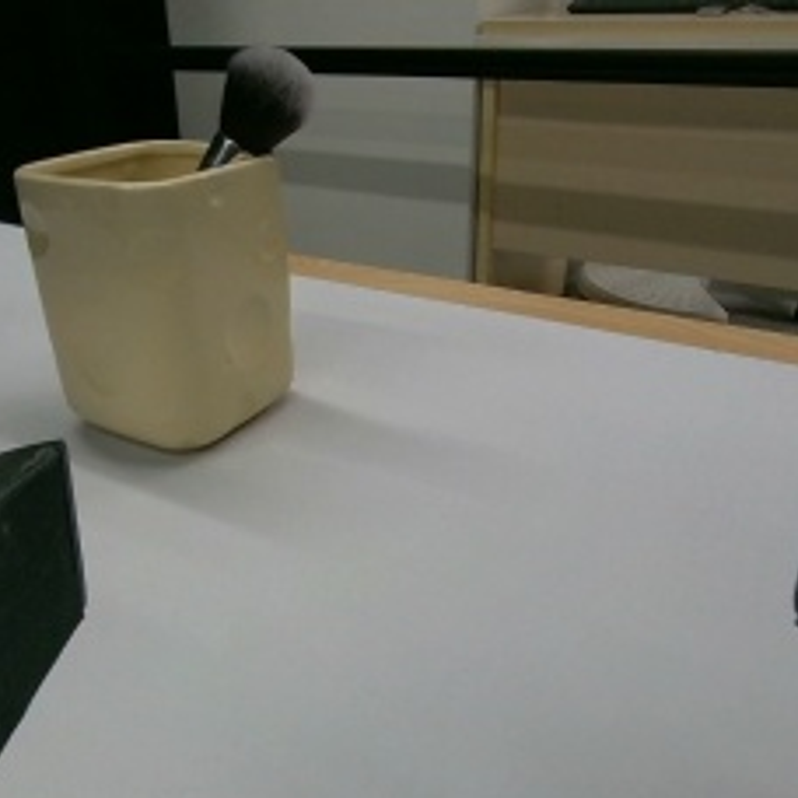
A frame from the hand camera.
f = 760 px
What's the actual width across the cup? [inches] 3.9
